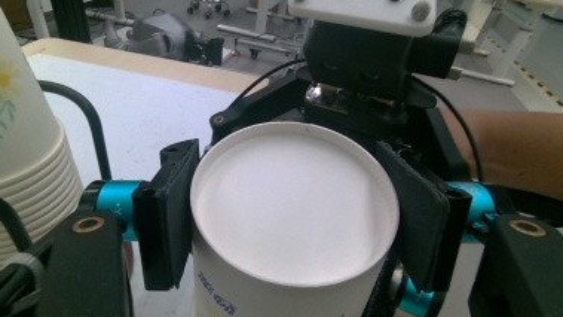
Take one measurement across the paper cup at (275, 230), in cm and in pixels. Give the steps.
True span ≈ 4.9 cm
Edge pixels: (195, 230), (395, 230)
Span in pixels = 395 − 195 = 200 px
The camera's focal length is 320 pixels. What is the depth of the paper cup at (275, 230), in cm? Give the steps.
Depth = focal length × true span ÷ span in pixels = 320 × 4.9 ÷ 200 = 7.8 cm
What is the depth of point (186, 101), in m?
0.457
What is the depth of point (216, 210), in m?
0.083
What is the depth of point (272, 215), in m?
0.082
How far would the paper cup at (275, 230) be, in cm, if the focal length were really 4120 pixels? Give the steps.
Depth = focal length × true span ÷ span in pixels = 4120 × 4.9 ÷ 200 = 100.9 cm
